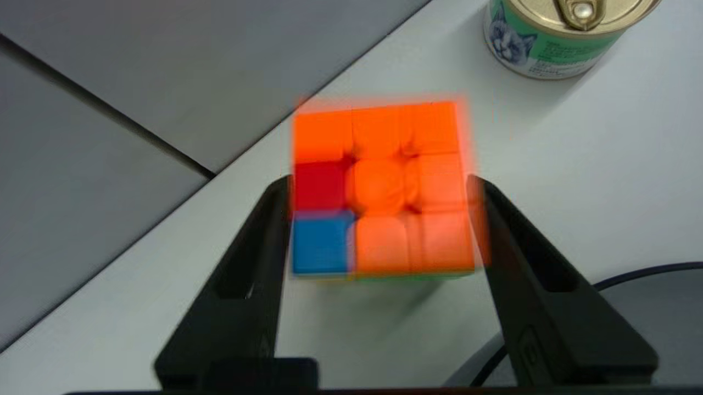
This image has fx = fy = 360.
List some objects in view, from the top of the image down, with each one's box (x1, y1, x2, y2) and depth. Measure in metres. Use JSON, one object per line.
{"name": "cat food can", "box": [484, 0, 660, 80], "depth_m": 0.154}
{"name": "gray round object", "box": [483, 269, 703, 387], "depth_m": 0.137}

